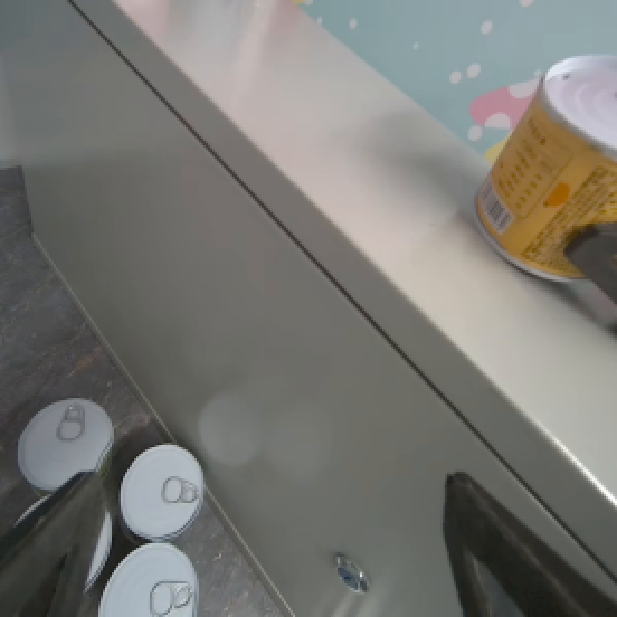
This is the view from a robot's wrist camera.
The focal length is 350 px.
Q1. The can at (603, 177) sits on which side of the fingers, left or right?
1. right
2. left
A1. 1.

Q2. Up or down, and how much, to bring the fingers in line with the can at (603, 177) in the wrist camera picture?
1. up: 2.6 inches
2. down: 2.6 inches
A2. 1.

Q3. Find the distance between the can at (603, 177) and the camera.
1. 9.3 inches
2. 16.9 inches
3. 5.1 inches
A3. 3.

